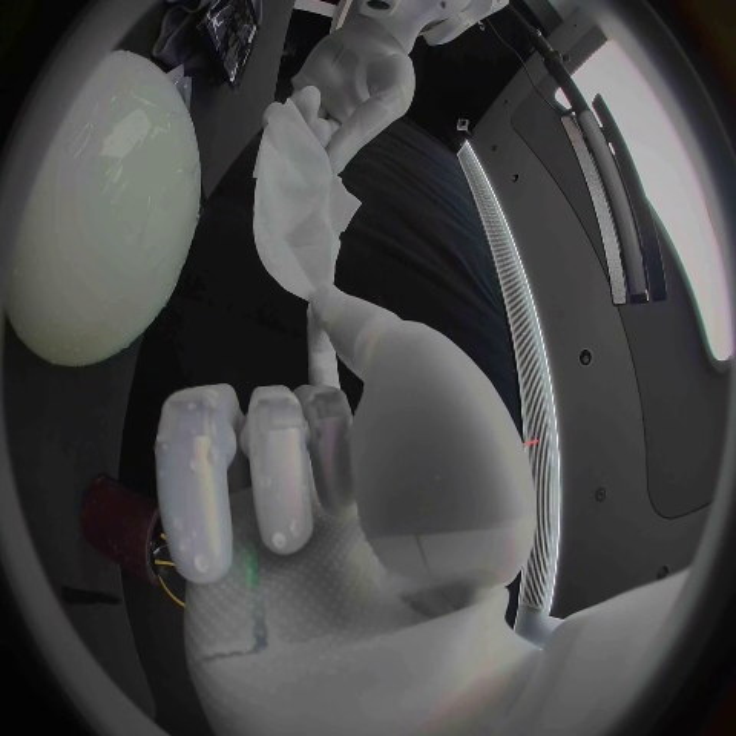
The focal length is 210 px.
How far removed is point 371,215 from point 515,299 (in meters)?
1.23

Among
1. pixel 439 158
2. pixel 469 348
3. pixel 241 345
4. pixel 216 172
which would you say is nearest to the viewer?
pixel 216 172

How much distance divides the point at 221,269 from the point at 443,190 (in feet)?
5.69

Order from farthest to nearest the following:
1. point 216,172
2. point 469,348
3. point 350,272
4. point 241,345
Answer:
point 469,348, point 350,272, point 241,345, point 216,172

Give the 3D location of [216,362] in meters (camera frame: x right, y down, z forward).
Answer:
(-0.393, -0.012, 0.475)

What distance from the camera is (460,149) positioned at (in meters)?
1.95

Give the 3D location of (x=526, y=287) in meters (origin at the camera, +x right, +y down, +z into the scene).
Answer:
(1.259, -0.495, 1.241)

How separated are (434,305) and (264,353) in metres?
0.81

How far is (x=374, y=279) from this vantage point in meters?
0.84

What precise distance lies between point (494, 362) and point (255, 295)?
131.7 cm

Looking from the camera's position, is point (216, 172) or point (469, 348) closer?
point (216, 172)

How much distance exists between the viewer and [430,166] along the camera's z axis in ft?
4.80

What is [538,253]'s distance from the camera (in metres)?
1.15

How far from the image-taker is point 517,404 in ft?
3.92

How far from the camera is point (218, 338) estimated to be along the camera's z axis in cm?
48.8

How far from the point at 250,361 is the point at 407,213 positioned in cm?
106.7

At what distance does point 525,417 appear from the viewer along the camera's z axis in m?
1.14

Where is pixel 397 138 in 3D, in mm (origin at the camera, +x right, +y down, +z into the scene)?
(309, -1609, 1364)

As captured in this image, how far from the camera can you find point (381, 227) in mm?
934

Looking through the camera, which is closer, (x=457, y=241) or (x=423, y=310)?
(x=423, y=310)

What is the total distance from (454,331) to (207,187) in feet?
3.59

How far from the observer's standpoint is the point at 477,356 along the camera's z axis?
3.529 ft
